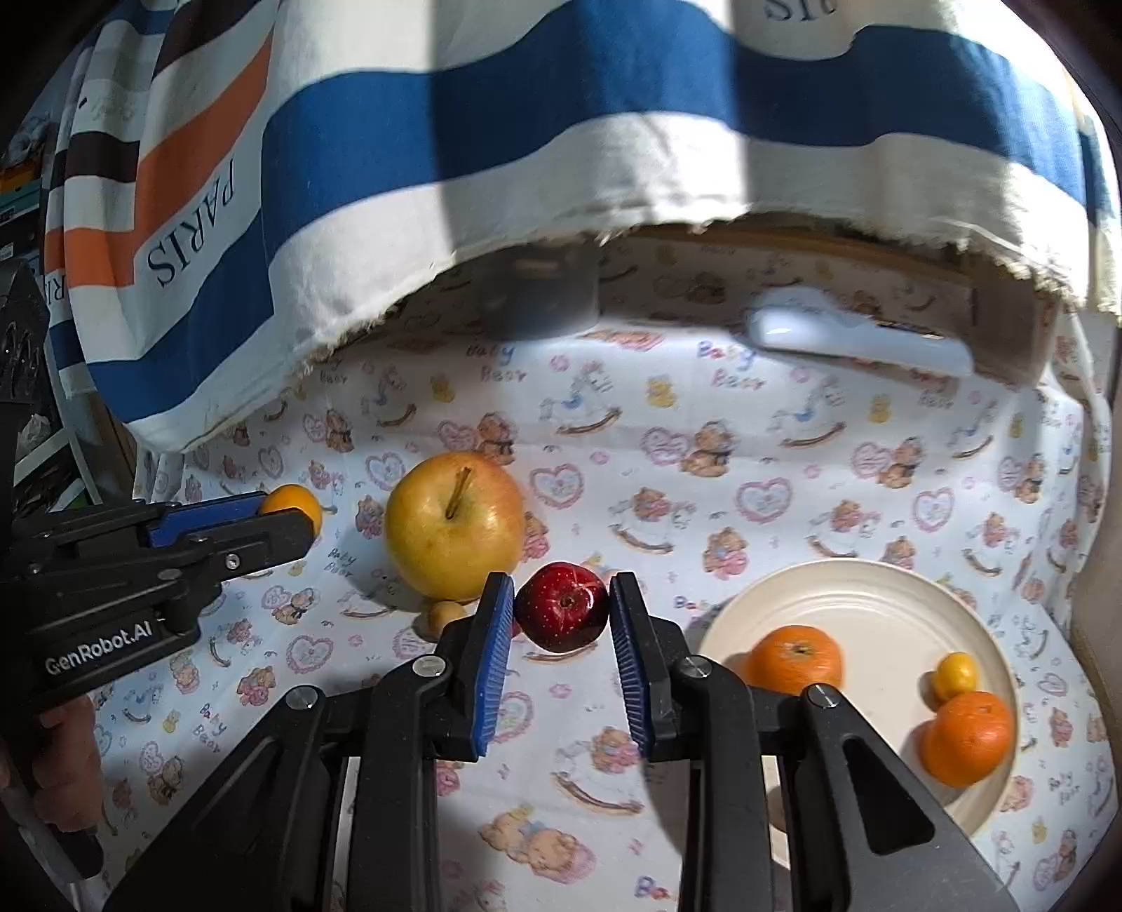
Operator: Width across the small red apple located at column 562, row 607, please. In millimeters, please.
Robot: Around 26mm across.
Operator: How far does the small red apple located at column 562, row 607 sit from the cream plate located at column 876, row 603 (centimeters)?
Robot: About 21.5cm.
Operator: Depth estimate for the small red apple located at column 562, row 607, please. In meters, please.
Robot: Estimated at 0.114m.
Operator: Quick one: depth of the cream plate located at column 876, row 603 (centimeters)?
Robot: The camera is 20.1cm from the cream plate located at column 876, row 603.
